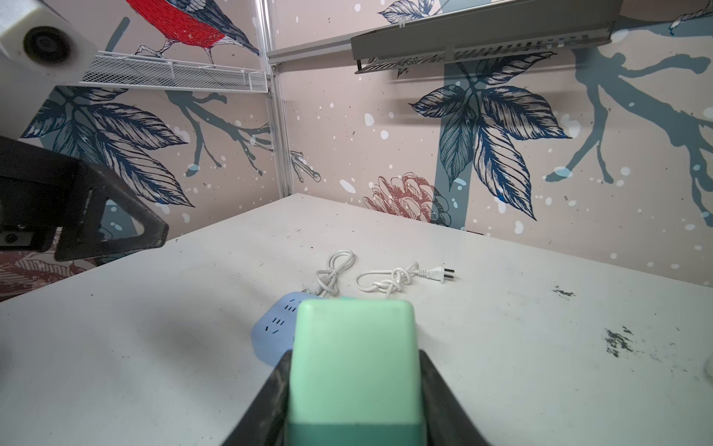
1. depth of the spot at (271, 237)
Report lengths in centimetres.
60.6 centimetres
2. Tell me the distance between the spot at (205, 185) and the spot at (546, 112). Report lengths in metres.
0.854 metres
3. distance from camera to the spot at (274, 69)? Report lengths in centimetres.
80.9 centimetres
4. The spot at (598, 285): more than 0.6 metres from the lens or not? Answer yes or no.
no
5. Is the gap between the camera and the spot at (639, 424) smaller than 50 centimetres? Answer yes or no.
yes
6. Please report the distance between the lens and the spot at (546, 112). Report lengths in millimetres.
489 millimetres
